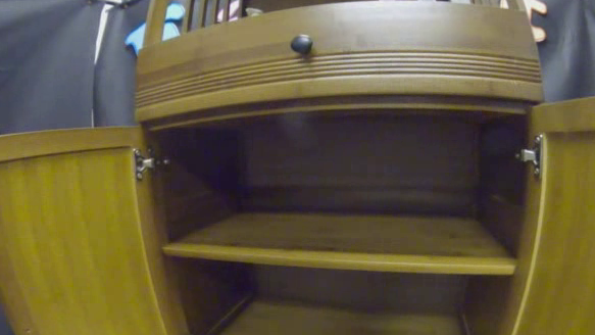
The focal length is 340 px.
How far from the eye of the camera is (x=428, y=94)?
1.110 ft

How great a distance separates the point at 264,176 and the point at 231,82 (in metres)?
0.392

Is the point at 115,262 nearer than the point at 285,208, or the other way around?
the point at 115,262

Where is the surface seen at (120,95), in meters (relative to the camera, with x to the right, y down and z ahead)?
(-0.642, -0.336, 1.055)

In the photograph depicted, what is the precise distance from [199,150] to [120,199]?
22.1cm

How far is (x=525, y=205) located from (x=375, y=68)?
255 millimetres

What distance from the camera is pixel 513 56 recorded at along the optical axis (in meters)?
0.302

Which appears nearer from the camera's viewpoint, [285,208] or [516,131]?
[516,131]

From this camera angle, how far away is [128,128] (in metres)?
0.428

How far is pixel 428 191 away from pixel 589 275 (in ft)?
1.610

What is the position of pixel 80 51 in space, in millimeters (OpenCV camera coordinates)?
(-764, -525, 904)

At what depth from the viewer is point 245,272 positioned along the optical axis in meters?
0.781

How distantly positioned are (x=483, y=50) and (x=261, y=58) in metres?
0.267

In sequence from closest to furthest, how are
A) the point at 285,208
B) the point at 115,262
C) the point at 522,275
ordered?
the point at 522,275 < the point at 115,262 < the point at 285,208

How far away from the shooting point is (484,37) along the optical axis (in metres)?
0.313

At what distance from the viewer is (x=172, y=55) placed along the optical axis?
44.4 centimetres

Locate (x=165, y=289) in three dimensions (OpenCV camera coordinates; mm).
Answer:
(-229, 222, 482)

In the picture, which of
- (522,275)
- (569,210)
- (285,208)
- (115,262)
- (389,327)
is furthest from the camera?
(285,208)

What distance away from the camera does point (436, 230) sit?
0.504 metres

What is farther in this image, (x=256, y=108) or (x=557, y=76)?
(x=557, y=76)

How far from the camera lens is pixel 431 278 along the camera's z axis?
2.157 ft

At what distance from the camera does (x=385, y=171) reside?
0.693m

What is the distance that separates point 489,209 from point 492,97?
0.281 m
